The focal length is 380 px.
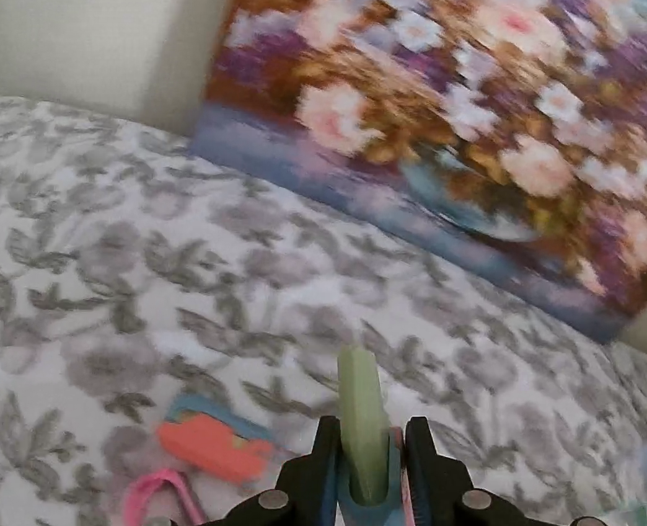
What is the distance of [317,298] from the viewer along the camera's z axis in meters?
0.32

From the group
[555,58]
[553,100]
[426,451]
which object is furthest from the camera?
[553,100]

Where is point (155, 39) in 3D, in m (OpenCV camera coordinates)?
(-0.226, -0.303, 0.406)

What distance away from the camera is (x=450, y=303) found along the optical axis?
14.42 inches

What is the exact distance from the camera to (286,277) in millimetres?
329

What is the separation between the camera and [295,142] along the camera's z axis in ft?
1.26

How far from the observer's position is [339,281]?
34.2 centimetres

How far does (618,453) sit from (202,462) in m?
0.43

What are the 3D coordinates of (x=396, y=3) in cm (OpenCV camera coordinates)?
(5.6, -24.1, 28.5)

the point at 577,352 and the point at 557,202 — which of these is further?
the point at 577,352

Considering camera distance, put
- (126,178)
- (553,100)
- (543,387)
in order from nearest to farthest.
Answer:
(553,100) < (543,387) < (126,178)

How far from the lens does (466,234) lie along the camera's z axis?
0.39 metres

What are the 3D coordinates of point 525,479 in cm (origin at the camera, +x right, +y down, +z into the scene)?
(17.0, 17.9, 25.1)

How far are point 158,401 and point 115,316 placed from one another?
77 mm

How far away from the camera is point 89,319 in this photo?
0.826 ft

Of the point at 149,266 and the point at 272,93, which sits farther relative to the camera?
the point at 272,93

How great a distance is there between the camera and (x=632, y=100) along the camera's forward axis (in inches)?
10.10

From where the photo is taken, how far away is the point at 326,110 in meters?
0.36

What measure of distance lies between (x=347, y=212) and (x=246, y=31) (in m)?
0.23

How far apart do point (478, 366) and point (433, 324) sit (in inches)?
2.32

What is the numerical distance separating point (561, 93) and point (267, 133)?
0.965ft

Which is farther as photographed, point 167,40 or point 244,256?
point 167,40

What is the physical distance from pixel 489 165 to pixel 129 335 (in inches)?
13.81
